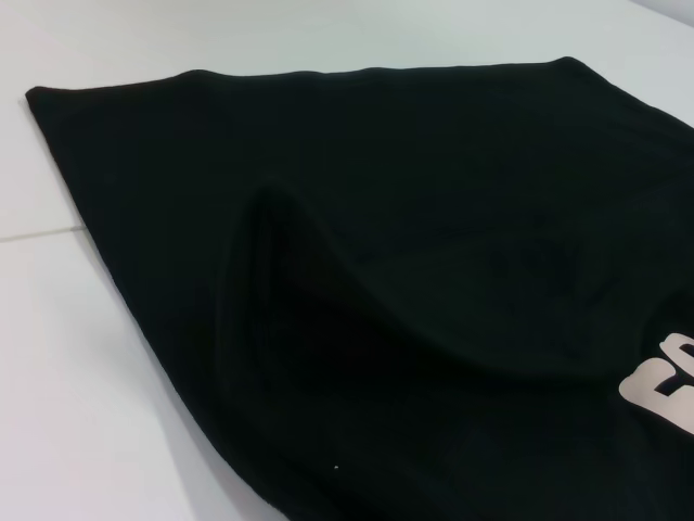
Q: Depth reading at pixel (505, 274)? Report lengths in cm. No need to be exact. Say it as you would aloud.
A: Thirty-seven centimetres.
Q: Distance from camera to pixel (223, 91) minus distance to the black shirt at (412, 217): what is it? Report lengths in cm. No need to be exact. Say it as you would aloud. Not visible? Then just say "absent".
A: Nine centimetres.
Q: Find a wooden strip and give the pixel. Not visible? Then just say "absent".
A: absent
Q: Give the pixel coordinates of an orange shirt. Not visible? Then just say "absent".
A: absent
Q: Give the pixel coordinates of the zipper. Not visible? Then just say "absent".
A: absent
